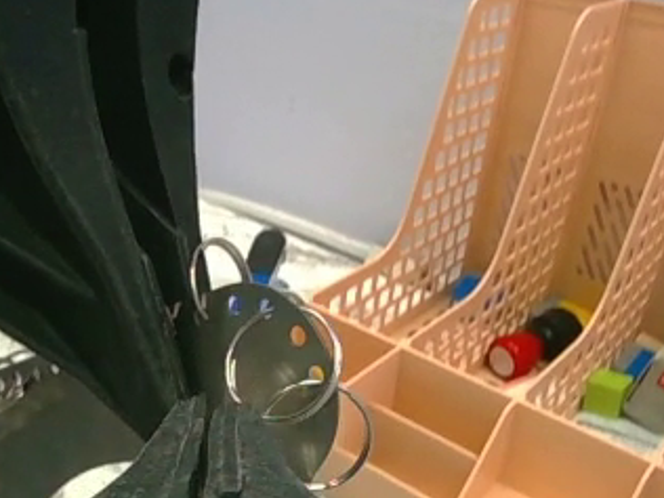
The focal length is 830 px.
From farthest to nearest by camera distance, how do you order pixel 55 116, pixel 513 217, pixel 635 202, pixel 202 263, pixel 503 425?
pixel 635 202, pixel 513 217, pixel 503 425, pixel 202 263, pixel 55 116

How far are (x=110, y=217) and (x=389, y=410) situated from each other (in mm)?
364

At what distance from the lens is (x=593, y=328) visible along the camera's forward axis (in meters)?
0.57

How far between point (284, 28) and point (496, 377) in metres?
0.41

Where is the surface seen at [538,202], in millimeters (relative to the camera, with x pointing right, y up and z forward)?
(152, 33, 637)

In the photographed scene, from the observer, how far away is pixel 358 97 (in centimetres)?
81.8

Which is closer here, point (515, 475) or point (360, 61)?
point (515, 475)

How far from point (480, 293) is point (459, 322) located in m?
0.03

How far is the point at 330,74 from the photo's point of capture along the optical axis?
0.83 metres

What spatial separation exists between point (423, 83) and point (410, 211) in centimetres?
17.3

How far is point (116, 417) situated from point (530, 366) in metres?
0.50

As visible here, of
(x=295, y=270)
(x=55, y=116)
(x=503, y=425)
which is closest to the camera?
(x=55, y=116)

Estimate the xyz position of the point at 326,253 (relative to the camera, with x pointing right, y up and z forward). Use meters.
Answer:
(-0.007, -0.005, 0.837)

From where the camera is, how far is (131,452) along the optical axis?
0.680 feet

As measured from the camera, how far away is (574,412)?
61.3cm

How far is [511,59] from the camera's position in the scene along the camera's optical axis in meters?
0.69

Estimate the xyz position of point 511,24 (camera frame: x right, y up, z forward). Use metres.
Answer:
(0.139, 0.175, 0.680)

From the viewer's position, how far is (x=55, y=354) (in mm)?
185

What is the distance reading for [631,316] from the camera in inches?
25.75

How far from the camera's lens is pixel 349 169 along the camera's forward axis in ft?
2.80

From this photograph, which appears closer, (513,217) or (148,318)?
(148,318)

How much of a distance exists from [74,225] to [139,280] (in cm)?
1.8

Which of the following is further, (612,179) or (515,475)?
(612,179)
